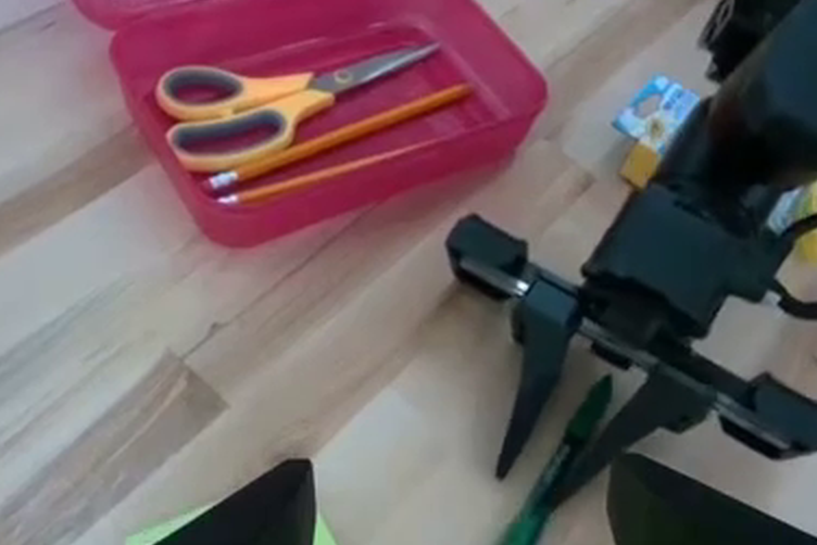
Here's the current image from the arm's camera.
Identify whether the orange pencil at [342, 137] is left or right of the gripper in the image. left
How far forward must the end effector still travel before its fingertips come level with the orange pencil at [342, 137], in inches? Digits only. 13
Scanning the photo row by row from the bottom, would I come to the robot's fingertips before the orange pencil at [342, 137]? yes
